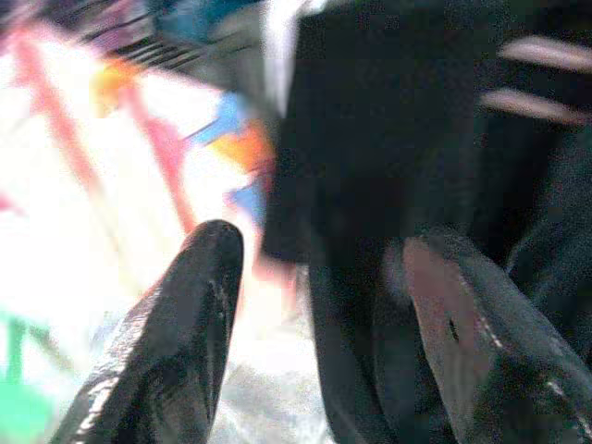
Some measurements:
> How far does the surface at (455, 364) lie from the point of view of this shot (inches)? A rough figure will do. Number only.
3
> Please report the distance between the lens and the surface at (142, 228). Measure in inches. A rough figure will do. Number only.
20
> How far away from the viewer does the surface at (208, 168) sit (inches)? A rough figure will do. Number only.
17
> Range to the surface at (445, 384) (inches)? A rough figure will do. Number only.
3
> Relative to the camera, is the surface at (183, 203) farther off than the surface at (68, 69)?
Yes
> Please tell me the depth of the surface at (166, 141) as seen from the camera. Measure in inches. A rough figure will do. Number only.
16
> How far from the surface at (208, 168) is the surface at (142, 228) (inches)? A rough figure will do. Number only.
6
